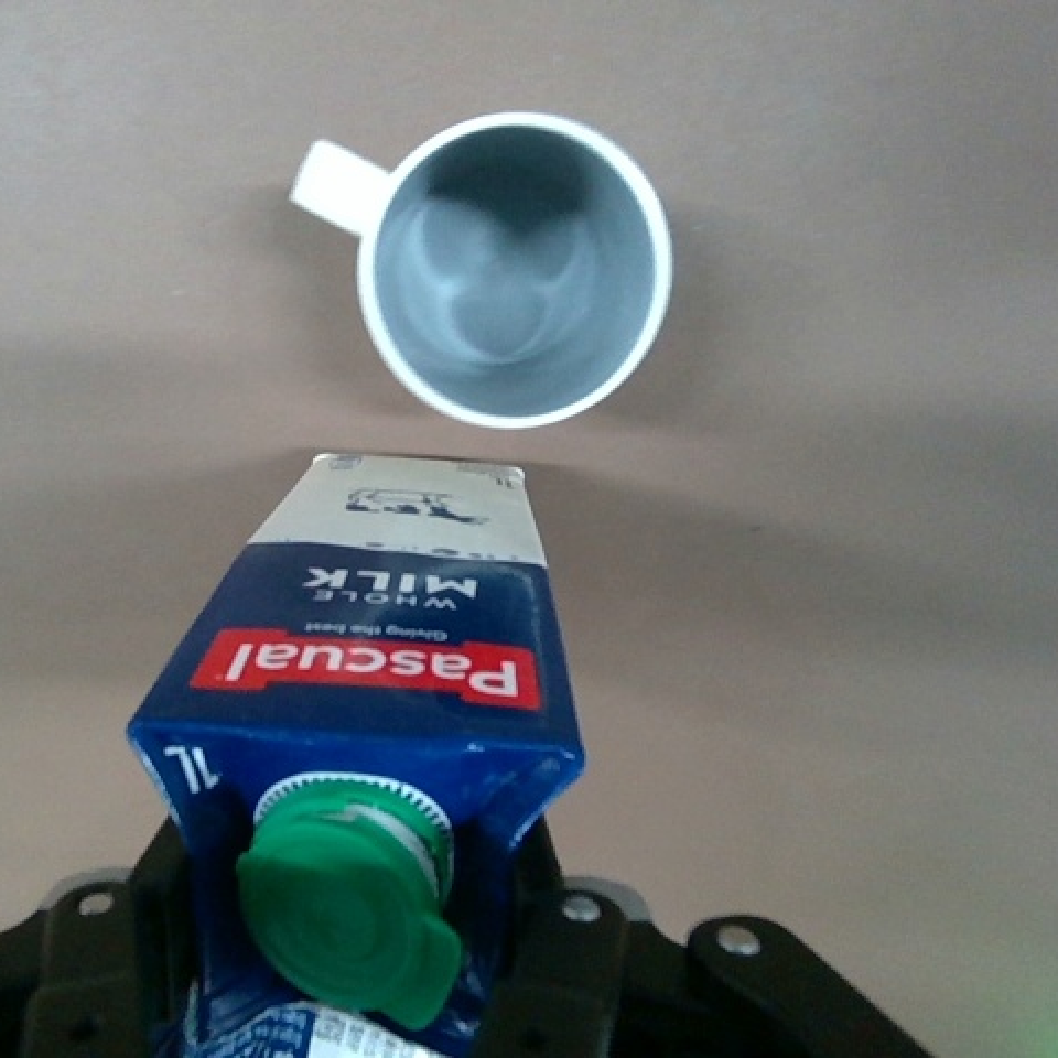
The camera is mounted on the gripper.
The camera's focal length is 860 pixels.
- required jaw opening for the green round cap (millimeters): 29
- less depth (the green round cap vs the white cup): green round cap
